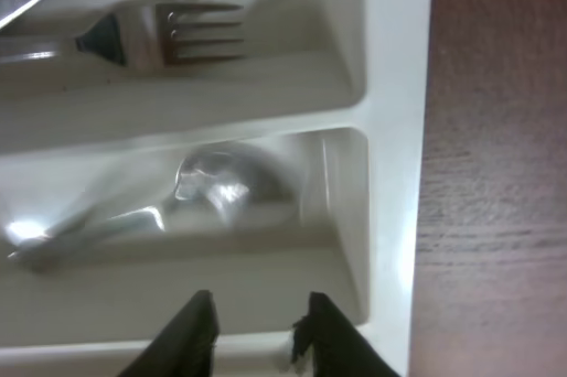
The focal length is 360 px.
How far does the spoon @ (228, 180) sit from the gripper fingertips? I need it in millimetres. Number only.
93
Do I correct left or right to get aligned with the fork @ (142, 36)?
left
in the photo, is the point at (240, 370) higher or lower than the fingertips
Lower.
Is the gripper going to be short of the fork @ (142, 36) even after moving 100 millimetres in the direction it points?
No.
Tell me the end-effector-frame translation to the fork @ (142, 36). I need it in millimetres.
48 to the left, 63 up, 86 forward
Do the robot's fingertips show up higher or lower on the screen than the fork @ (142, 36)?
Lower.
